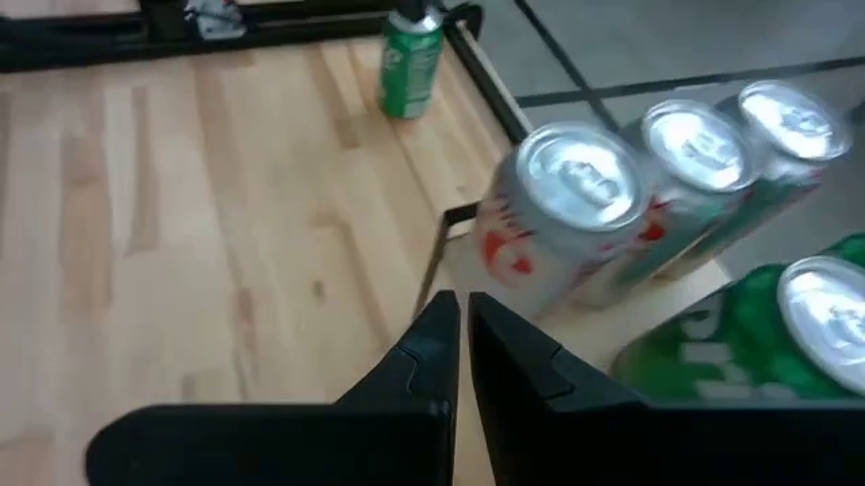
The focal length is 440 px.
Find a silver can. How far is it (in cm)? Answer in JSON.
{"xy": [562, 204], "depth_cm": 16.8}
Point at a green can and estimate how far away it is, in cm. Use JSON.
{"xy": [412, 27], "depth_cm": 45.6}
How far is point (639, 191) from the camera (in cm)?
17.7
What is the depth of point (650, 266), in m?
0.232
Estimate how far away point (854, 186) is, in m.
1.889
